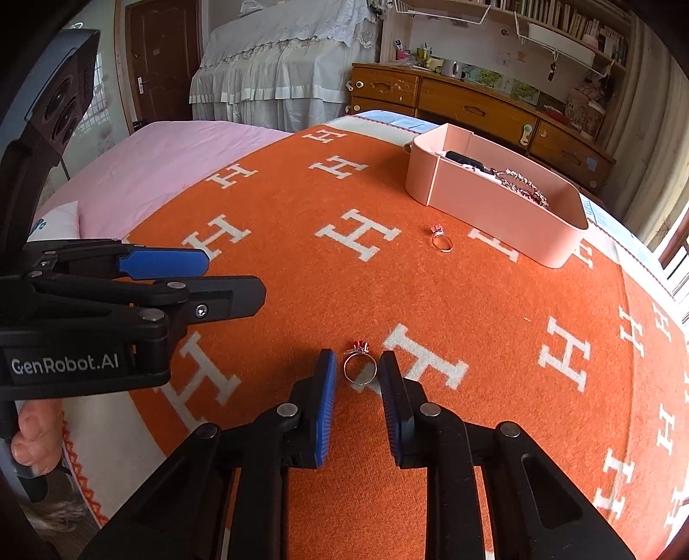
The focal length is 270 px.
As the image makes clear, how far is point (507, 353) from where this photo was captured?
0.440 feet

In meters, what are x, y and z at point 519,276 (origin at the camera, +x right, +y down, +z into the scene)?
(0.123, -0.015, 0.172)

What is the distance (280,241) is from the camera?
18.0 centimetres

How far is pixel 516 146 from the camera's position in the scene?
761 mm

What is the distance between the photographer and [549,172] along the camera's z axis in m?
0.216

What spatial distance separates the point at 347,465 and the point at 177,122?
5.223 feet

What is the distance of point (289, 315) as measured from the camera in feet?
0.473

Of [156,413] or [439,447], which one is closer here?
[439,447]

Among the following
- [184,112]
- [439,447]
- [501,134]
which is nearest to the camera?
[439,447]

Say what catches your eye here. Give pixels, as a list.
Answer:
- ring (359, 366)

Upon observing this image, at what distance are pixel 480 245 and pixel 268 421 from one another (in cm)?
18.9

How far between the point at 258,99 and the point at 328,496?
1.670 m

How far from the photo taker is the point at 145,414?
0.100 metres

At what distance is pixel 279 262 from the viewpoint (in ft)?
0.552

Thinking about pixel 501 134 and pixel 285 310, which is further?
pixel 501 134

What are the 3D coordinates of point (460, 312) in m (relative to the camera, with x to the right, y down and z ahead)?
(0.062, 0.009, 0.151)

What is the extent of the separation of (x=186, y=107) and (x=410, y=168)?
249.2 centimetres

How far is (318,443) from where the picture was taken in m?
0.067
